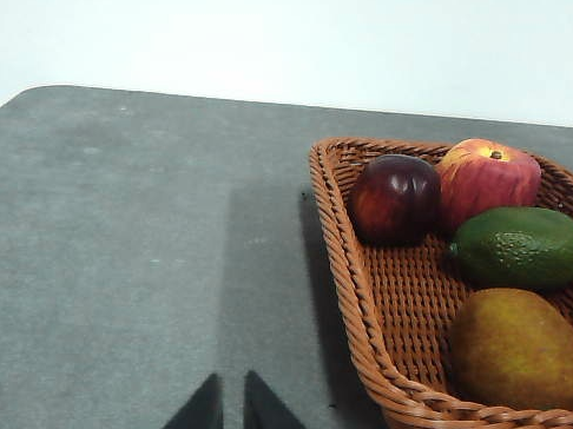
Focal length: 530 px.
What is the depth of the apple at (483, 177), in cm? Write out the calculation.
Physical span ≈ 6.4 cm
Endpoints: (442, 192), (534, 160)
Span in the image = √((534 - 442)² + (192 - 160)²) = 97 px
Depth = focal length · physical span / span in the image = 530 · 6.4 / 97 = 35.0 cm
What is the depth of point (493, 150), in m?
0.385
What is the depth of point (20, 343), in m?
0.295
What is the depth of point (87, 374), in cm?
27.9
